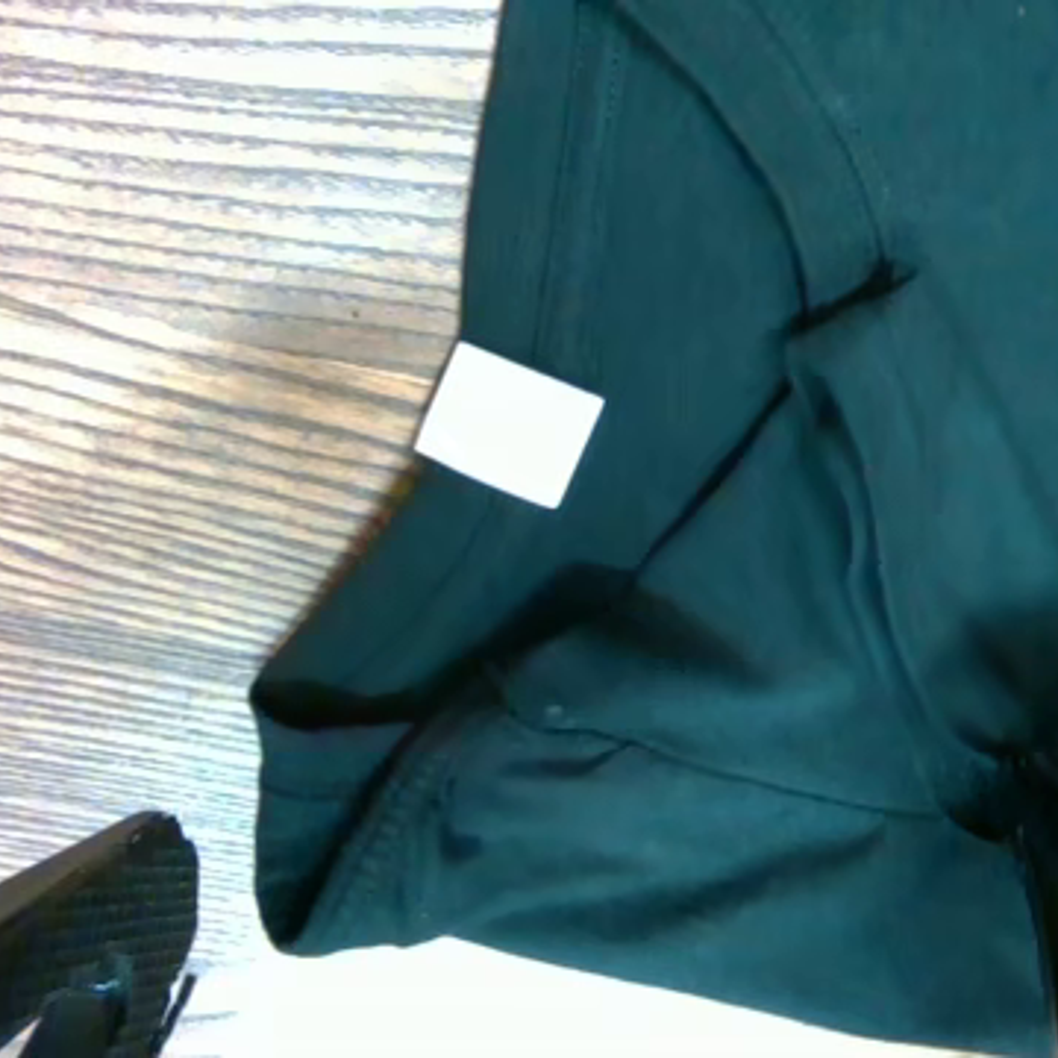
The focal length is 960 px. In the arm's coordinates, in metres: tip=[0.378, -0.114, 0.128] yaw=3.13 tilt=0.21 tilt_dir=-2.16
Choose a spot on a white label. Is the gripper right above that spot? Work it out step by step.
White label: pixel (509, 427)
Going straight down, the gripper lands at: (584, 514)
Error right in the image ≈ -0.017 m
Error up in the image ≈ 0.021 m
Image right, in the arm's axes = (cos(yaw), sin(yaw)) = (cos(3.13), sin(3.13)) = (-1.000, 0.012)
Image up, in the arm's axes = (-sin(yaw), cos(yaw)) = (-0.012, -1.000)
Move = error right · image right + error up · image up = -0.017 · (-1.000, 0.012) + 0.021 · (-0.012, -1.000) = (0.017, -0.021) m
New position = tip + move = (0.378, -0.114) + (0.017, -0.021) = (0.395, -0.135) m
Distance to move = √(0.017² + (-0.021)²) = 0.027 m
Lined up (within 0.02 m)? 0.027 ≥ 0.02, so no
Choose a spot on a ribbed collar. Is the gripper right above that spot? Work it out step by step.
Ribbed collar: pixel (841, 221)
Going straight down, the gripper lands at: (584, 514)
Error right in the image ≈ 0.057 m
Error up in the image ≈ 0.067 m
Image right, in the arm's axes = (cos(yaw), sin(yaw)) = (cos(3.13), sin(3.13)) = (-1.000, 0.012)
Image up, in the arm's axes = (-sin(yaw), cos(yaw)) = (-0.012, -1.000)
Move = error right · image right + error up · image up = 0.057 · (-1.000, 0.012) + 0.067 · (-0.012, -1.000) = (-0.058, -0.066) m
New position = tip + move = (0.378, -0.114) + (-0.058, -0.066) = (0.320, -0.180) m
Distance to move = √((-0.058)² + (-0.066)²) = 0.088 m
Lined up (within 0.02 m)? 0.088 ≥ 0.02, so no
